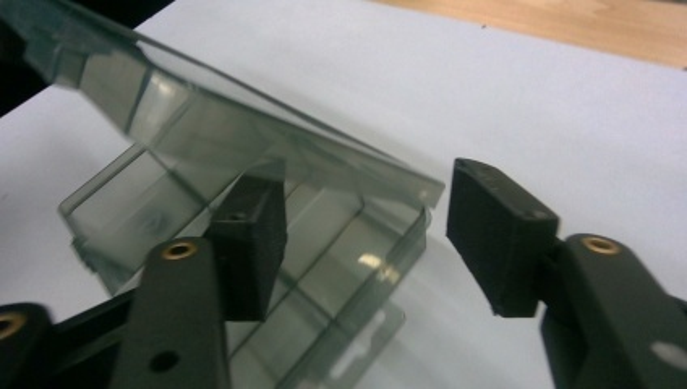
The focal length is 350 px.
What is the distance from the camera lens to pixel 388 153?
0.236 metres

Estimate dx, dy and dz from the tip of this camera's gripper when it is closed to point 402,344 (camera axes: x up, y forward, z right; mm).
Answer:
(-66, 56, 20)

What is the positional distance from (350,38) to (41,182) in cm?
31.0

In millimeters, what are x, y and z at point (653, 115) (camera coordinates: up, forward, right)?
(45, 202, 179)

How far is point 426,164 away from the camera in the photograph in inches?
8.77

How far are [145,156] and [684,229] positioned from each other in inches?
12.42

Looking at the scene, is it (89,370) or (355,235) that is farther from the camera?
(355,235)

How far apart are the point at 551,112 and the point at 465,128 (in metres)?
0.053

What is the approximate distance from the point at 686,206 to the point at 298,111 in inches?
9.55

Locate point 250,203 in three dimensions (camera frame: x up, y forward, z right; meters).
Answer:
(-0.002, 0.083, -0.022)

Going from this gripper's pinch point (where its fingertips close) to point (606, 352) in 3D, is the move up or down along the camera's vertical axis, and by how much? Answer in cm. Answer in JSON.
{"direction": "down", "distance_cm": 1.7}

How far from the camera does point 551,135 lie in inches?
8.33

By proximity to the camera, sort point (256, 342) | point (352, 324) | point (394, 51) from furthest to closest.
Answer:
point (394, 51)
point (256, 342)
point (352, 324)

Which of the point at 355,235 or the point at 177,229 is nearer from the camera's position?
the point at 355,235

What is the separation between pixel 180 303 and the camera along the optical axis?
0.190ft

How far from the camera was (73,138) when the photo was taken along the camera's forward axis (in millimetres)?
346

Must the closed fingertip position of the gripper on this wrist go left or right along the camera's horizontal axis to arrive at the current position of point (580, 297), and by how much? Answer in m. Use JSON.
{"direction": "right", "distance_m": 0.033}

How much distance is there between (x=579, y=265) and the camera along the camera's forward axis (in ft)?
0.216

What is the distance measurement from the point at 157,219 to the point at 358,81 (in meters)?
0.180

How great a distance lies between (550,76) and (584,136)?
56mm

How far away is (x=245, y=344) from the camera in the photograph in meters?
0.186

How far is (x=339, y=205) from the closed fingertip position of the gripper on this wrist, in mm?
106

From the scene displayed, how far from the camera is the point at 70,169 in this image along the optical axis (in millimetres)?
317

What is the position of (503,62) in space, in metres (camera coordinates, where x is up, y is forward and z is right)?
(0.096, 0.256, 0.117)

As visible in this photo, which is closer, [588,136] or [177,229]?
[588,136]

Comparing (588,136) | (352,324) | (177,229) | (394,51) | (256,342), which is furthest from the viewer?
(394,51)

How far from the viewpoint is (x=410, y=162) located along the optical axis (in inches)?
8.94
